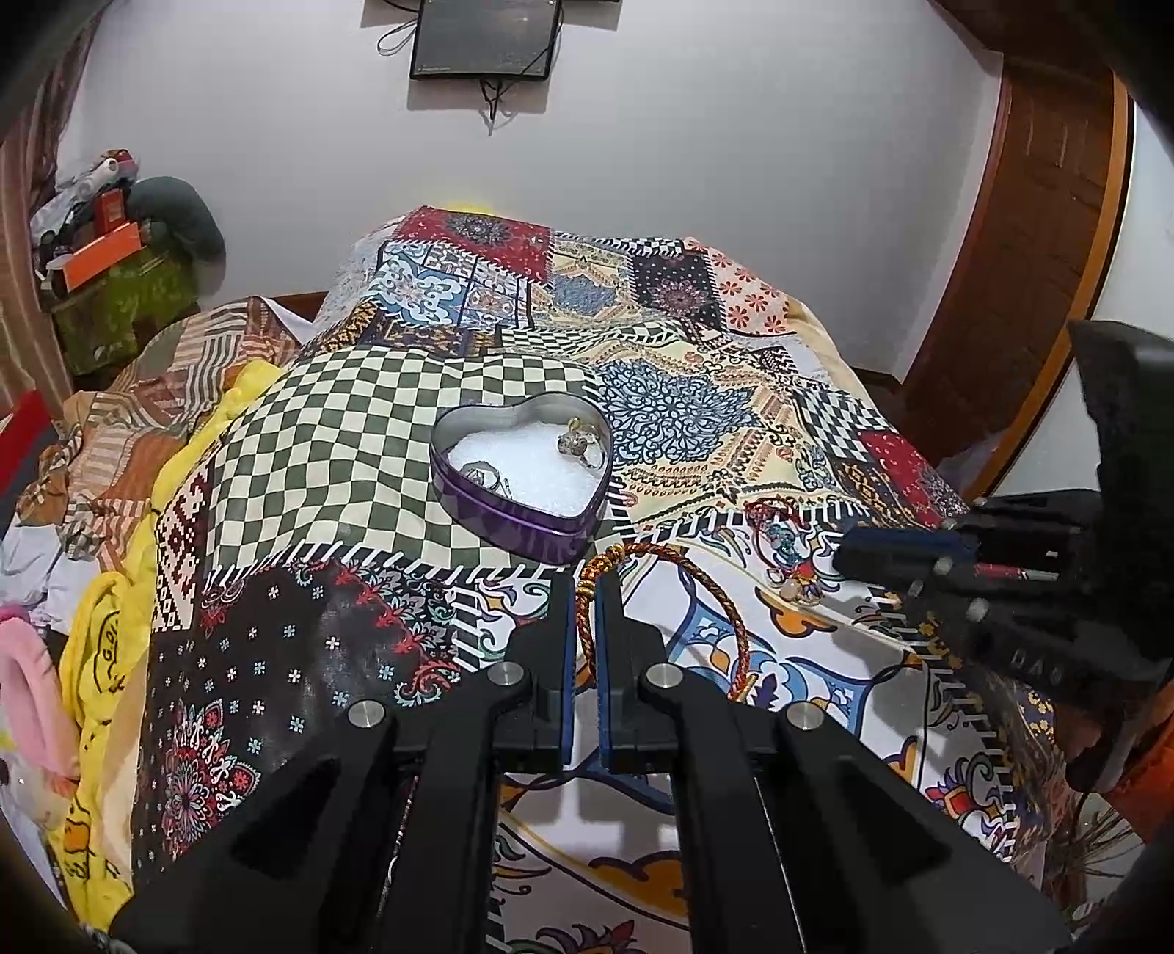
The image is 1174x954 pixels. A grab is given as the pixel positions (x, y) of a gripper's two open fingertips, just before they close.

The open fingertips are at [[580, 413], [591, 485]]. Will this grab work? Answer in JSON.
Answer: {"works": false, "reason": "slips"}

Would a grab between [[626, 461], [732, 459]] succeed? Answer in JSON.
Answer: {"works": false, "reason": "misses"}

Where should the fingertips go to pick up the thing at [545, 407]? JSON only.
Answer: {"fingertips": [[539, 450], [631, 454]]}

